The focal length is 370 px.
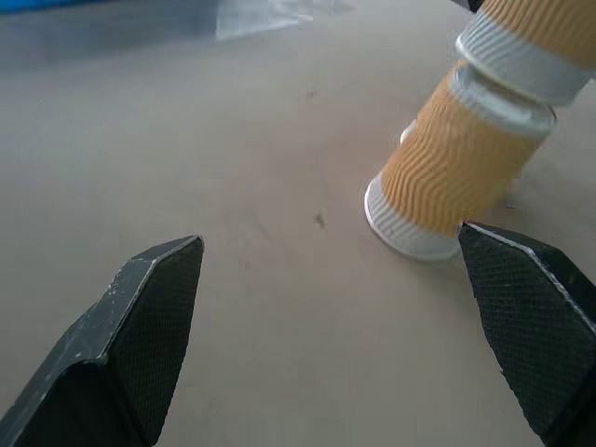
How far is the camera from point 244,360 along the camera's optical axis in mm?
137

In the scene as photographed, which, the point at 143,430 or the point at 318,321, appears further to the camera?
the point at 318,321

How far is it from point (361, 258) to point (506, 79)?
4.03 inches

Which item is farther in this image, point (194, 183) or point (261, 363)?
point (194, 183)

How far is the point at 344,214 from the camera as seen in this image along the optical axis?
210 mm

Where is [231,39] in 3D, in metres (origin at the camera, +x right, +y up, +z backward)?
(-0.057, 0.160, -0.314)

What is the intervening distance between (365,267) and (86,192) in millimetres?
139

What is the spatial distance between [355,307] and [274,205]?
6.9 centimetres

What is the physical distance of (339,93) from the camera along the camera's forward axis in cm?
30.1

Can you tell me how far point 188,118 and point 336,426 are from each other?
7.30 inches

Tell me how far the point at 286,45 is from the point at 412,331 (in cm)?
28.1

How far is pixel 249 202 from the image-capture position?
7.66 inches

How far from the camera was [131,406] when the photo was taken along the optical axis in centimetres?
6.2

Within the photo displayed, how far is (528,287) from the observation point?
0.072 metres

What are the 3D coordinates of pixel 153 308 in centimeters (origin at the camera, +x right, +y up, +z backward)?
(-2.8, -1.6, -7.0)

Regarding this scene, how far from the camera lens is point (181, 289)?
8.5 centimetres

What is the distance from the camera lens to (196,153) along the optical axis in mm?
207

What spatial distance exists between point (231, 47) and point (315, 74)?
7.4cm

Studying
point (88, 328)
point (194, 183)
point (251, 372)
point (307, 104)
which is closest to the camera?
point (88, 328)

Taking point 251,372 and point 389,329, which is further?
point 389,329

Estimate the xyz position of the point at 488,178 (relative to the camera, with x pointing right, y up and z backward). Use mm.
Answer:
(91, 23, -175)

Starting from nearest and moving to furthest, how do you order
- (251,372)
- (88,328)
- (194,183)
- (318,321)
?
1. (88,328)
2. (251,372)
3. (318,321)
4. (194,183)

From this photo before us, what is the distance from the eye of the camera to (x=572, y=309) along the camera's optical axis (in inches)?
2.40
